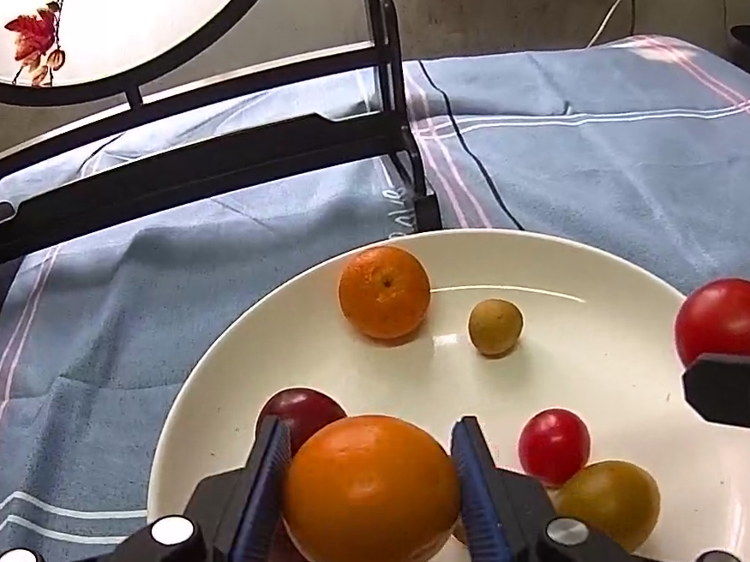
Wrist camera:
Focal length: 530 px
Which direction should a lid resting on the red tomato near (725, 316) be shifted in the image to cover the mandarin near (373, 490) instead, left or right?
left
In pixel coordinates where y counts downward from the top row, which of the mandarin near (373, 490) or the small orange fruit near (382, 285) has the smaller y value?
the small orange fruit
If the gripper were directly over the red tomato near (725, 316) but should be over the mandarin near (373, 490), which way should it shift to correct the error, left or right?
left
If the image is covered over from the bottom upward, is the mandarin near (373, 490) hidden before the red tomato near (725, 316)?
yes
